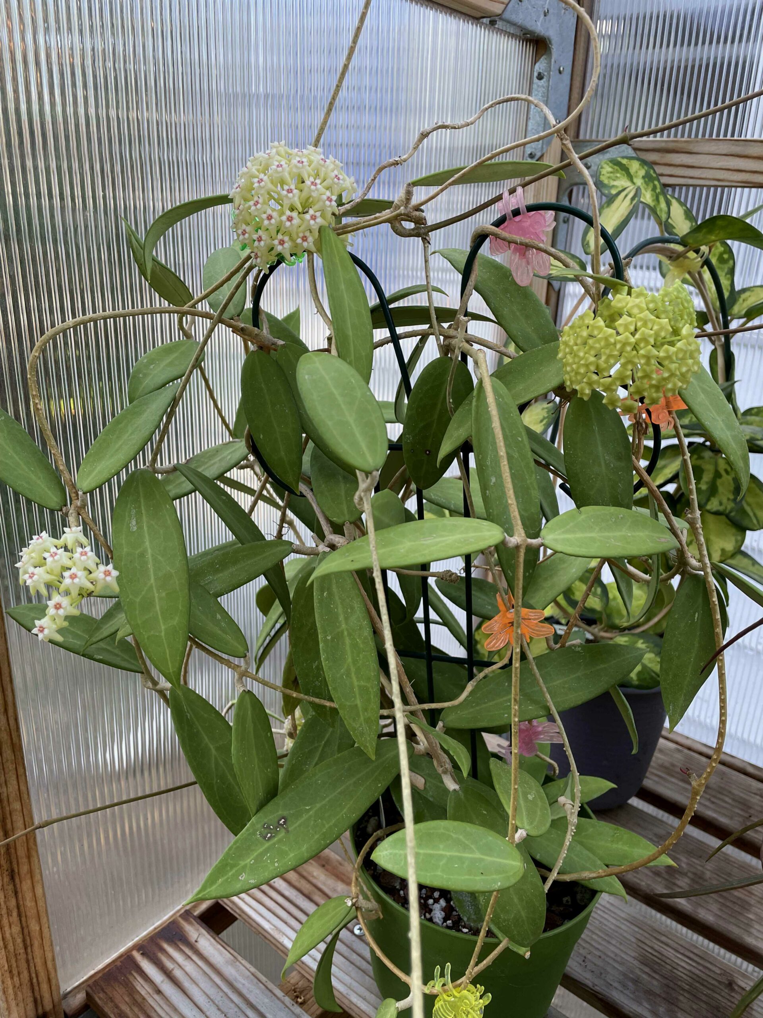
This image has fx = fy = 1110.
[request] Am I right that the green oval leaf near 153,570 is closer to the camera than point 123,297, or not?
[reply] Yes.
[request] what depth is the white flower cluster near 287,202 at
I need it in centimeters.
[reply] 61.8 centimeters from the camera.
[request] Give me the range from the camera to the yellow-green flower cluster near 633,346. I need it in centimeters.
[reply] About 59.2 centimeters from the camera.
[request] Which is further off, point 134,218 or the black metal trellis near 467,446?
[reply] Point 134,218, by depth.
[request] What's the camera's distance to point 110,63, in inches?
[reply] Depth: 31.4 inches.
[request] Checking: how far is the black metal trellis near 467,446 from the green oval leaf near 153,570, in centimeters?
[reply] I get 20.6 centimeters.
